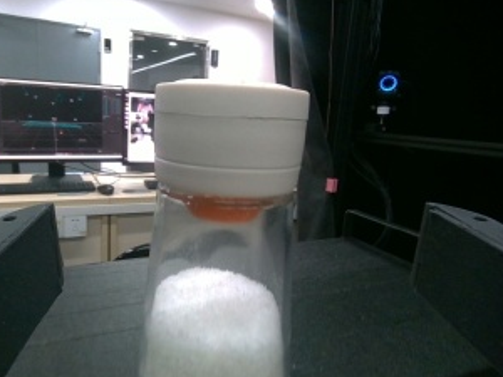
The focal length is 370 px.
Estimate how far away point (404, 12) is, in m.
1.32
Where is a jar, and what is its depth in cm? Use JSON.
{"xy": [222, 242], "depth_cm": 12.2}
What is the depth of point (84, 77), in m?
2.91
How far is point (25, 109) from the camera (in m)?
1.52
